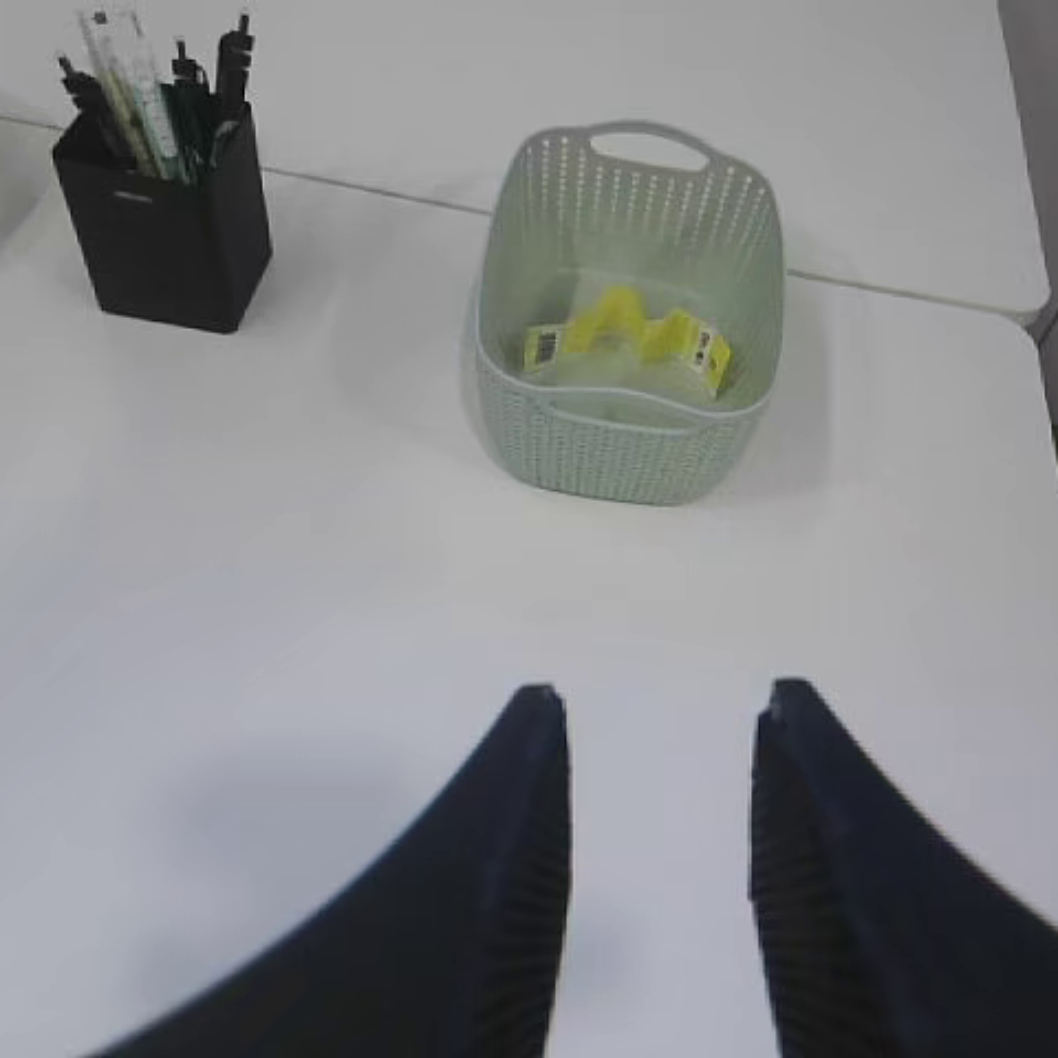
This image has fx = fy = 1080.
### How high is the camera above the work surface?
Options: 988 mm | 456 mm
456 mm

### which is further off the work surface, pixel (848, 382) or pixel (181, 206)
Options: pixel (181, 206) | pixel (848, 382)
pixel (181, 206)

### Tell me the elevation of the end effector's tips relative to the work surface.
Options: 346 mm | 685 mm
346 mm

